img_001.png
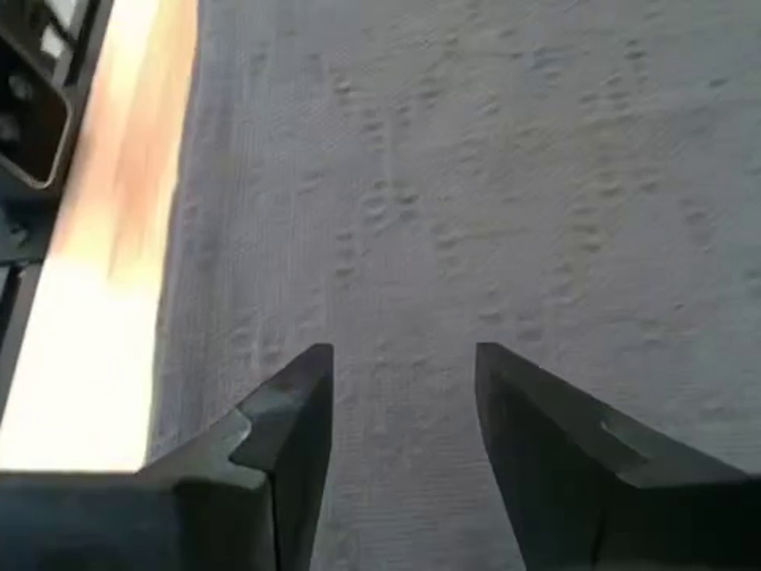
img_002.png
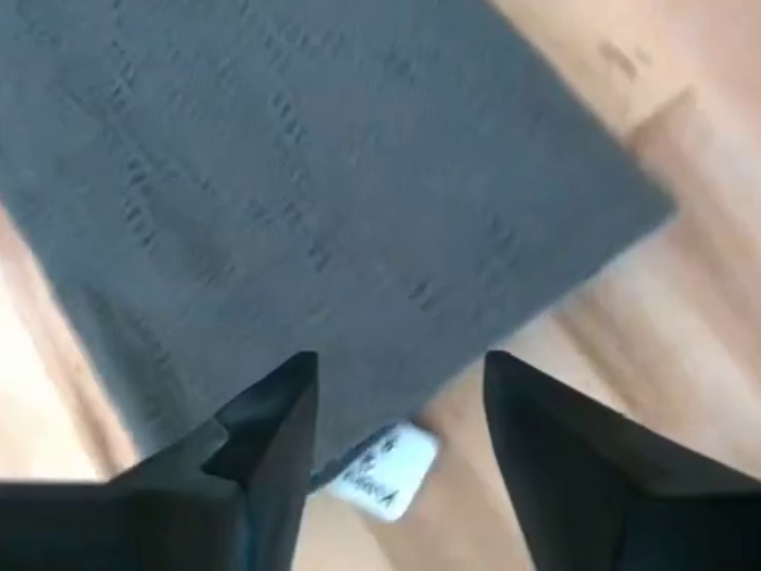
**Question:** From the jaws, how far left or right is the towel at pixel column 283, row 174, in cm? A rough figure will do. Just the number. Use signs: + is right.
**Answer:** -4

